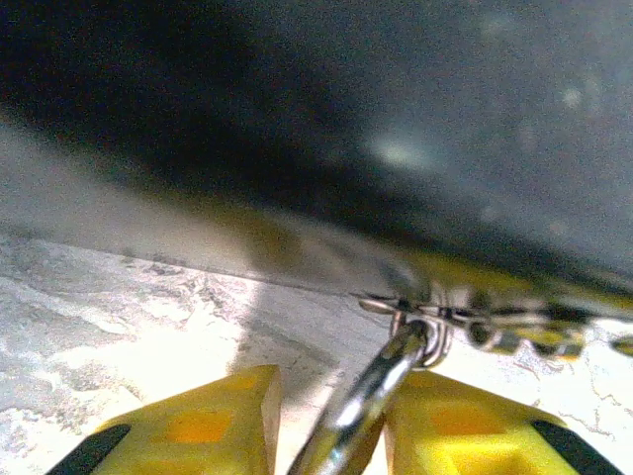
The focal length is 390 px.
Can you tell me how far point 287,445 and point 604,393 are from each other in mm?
161

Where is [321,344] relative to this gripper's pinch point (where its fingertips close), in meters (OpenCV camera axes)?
(-0.001, -0.005, 0.015)

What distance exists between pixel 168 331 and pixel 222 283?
0.64 inches

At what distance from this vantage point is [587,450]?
0.055 meters

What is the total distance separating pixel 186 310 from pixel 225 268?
13 millimetres

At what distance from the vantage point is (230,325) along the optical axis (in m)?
0.096

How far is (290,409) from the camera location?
10.2 centimetres

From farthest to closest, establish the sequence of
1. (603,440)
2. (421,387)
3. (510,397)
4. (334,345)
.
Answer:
(603,440), (510,397), (334,345), (421,387)

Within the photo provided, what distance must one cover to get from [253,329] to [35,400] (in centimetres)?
4.6

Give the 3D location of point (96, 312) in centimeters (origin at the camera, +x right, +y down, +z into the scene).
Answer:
(-4.8, 1.6, 8.2)

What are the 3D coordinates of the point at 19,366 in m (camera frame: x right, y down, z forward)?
(-0.059, 0.025, 0.075)

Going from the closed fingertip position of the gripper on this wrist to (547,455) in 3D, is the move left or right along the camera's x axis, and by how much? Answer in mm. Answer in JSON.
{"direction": "right", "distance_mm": 30}

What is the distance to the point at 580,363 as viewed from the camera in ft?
0.555

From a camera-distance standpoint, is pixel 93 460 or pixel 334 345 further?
pixel 334 345

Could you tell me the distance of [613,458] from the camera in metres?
0.176

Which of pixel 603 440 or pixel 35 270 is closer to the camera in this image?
pixel 35 270

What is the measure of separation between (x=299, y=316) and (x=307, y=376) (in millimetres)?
16

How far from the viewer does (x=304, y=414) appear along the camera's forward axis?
0.103m

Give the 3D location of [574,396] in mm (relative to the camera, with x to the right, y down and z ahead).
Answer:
(109, 68, 165)

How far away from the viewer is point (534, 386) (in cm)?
15.2

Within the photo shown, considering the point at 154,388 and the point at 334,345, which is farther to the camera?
the point at 334,345

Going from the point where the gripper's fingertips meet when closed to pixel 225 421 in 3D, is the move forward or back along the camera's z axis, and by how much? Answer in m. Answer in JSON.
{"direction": "back", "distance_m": 0.024}

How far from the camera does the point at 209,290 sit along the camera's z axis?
0.094 m

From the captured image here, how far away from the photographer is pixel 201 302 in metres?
0.093

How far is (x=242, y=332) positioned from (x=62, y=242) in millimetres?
44

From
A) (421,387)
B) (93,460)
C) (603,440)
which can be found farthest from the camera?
(603,440)

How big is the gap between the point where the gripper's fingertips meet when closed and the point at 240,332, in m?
0.025
